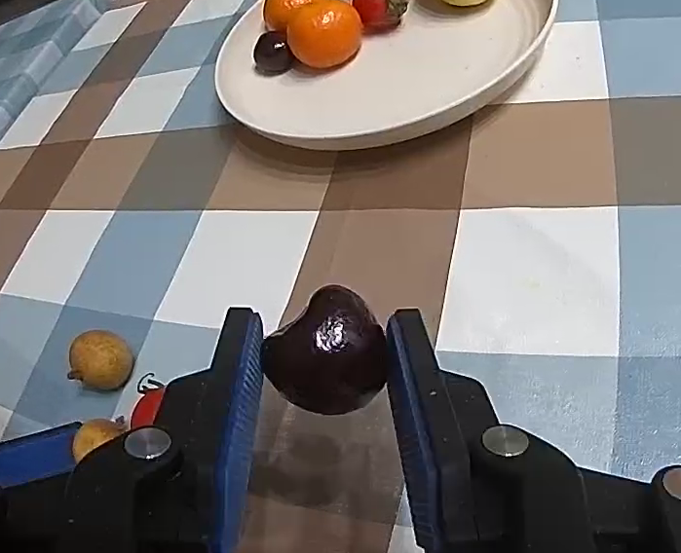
> For the cream plate near (499, 88) and the dark plum near (325, 362), which is farther from the camera?
cream plate
> For the surface at (84, 415) and the surface at (349, 114), which is farther from the camera?
surface at (349, 114)
> For the surface at (494, 50) and the surface at (466, 298), which is farther from the camera?
surface at (494, 50)
